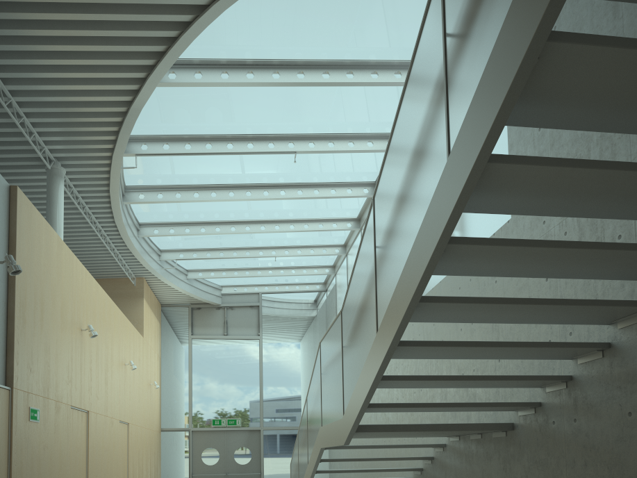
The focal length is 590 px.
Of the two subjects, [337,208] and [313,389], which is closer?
[313,389]

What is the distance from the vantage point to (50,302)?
7.14 meters

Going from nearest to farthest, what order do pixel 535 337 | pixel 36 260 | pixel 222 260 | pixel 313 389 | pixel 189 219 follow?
pixel 535 337 → pixel 36 260 → pixel 313 389 → pixel 189 219 → pixel 222 260

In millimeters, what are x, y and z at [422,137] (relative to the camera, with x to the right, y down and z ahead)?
(531, -490, 3257)

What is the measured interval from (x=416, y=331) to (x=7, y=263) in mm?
5144

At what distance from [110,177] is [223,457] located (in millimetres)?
9500

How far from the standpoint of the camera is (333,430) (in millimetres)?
5586

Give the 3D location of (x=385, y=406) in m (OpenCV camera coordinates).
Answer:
(0.54, 1.29, 4.53)

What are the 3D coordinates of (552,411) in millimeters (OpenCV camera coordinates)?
(1875, 1333, 4506)

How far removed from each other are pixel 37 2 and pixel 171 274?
9.11 meters

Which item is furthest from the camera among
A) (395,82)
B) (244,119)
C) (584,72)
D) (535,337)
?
(244,119)

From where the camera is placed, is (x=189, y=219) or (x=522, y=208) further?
(x=189, y=219)

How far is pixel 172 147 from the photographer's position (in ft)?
30.3

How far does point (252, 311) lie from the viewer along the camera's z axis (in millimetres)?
17257

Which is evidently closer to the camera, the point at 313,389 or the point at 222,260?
the point at 313,389

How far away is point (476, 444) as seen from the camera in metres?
5.88

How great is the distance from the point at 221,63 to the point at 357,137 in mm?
2612

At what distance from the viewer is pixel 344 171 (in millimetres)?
10781

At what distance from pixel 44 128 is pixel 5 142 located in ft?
2.30

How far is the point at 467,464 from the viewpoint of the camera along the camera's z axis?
239 inches

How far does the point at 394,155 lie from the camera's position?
12.5 ft

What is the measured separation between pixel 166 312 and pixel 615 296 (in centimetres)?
1449

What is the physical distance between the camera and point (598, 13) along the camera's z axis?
15.3ft
